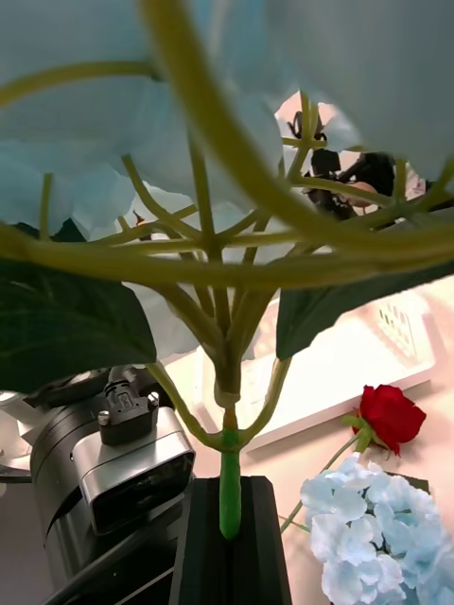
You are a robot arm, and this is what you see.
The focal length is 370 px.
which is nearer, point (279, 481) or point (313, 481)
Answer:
Point (313, 481)
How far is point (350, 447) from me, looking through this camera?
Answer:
Around 51.0 cm
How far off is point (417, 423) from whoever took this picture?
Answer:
Around 45.4 cm
